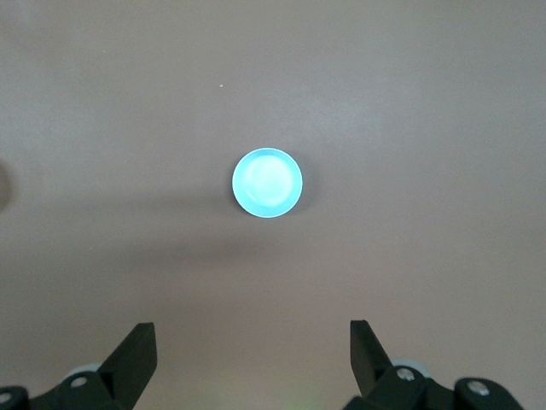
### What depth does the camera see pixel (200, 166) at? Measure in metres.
around 0.609 metres

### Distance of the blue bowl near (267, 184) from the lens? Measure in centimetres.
around 60.9 centimetres

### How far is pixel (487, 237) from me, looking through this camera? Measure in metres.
around 0.627 metres

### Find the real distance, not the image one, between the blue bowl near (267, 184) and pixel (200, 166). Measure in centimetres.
around 12.8 centimetres

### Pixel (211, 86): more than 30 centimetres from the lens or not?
yes

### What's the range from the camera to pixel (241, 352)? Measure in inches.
around 26.4 inches

